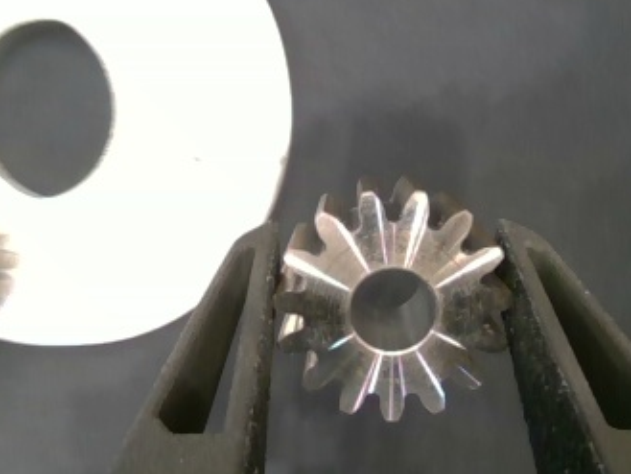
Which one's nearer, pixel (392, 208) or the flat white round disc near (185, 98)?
pixel (392, 208)

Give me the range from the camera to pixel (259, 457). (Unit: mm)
81

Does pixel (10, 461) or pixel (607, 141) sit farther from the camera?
pixel (10, 461)

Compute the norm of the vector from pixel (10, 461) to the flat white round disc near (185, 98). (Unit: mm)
131

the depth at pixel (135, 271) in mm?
181

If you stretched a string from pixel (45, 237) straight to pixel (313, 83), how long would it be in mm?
89

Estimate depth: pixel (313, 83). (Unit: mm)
176

